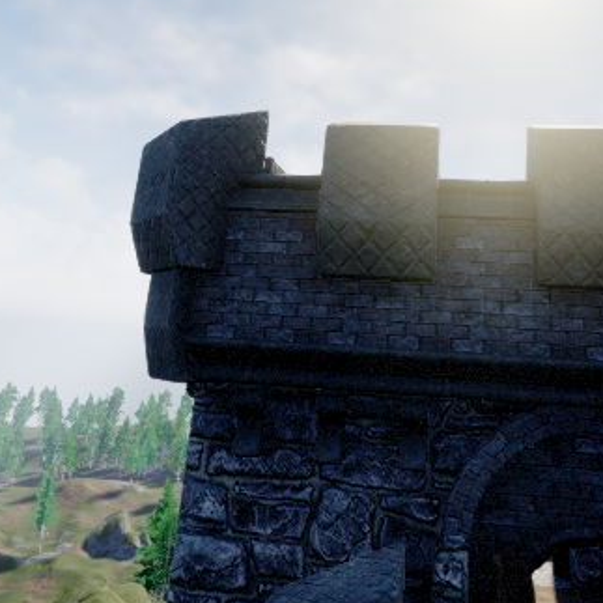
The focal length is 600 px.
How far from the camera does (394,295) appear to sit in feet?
23.6

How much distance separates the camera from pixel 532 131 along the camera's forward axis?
705cm

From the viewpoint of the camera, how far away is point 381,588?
16.5 feet

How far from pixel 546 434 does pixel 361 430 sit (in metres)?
2.17

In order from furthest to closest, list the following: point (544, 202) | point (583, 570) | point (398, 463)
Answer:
1. point (583, 570)
2. point (398, 463)
3. point (544, 202)

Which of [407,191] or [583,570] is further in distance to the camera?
[583,570]

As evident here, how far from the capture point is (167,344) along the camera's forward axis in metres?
7.67

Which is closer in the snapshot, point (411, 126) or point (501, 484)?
point (411, 126)

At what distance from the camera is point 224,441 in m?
7.99

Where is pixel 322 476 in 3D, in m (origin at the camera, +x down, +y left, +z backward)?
(2.02, -0.30, -7.68)

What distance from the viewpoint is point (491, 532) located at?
8164 mm

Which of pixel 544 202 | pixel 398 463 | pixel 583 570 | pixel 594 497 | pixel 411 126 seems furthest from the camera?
pixel 583 570

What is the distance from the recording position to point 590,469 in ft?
26.0

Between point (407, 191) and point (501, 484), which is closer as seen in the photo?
point (407, 191)

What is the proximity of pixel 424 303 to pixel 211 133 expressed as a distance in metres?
3.44

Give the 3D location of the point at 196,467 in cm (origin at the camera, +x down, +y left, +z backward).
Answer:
(195, 122, -808)

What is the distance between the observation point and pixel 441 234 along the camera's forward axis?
7.11 metres

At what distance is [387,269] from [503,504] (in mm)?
3620

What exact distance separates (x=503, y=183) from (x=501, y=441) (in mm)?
3043

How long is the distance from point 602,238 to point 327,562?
191 inches

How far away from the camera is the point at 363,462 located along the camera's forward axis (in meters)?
7.59

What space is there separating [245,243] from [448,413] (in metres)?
3.24

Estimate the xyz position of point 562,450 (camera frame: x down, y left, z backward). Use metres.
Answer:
(1.93, -3.47, -8.02)
